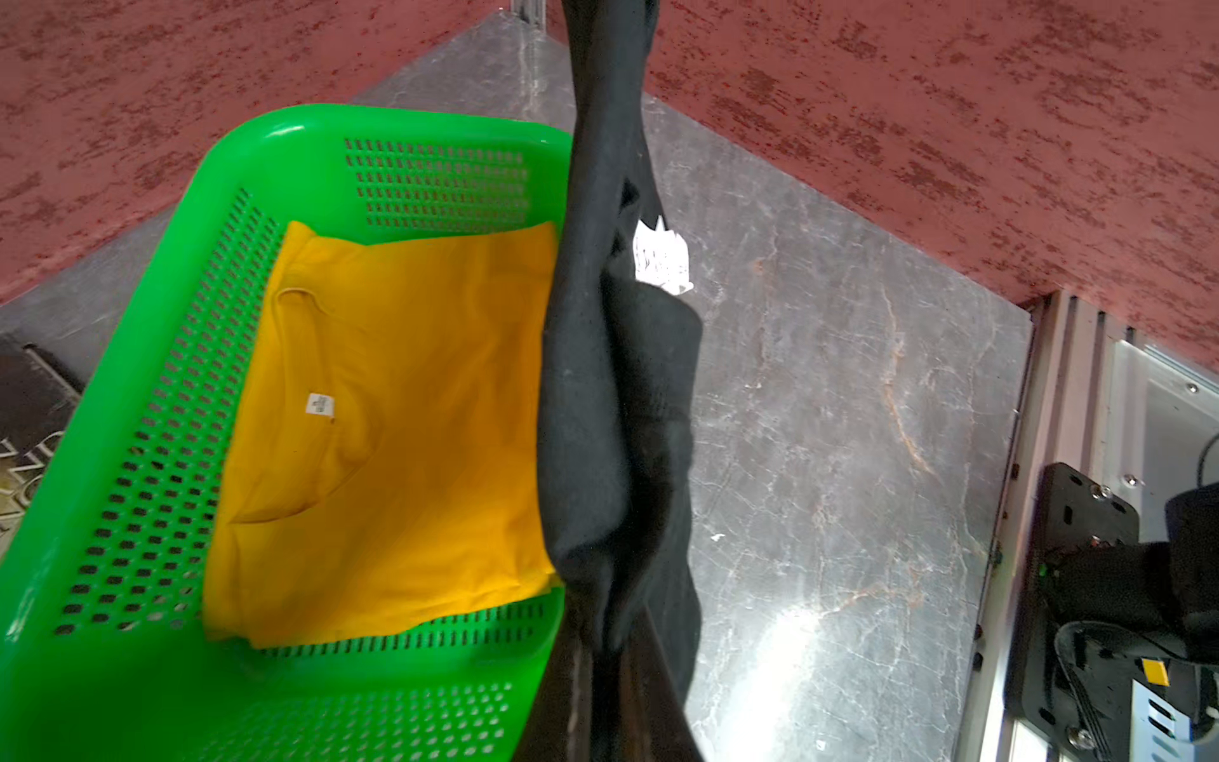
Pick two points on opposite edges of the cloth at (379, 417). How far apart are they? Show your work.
Real size ≈ 27.2 cm
Endpoints: (378, 635), (381, 244)
Apparent size = √((381 − 378)² + (635 − 244)²) = 391 px
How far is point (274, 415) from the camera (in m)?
0.28
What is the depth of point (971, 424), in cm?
37.9
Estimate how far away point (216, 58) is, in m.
0.37
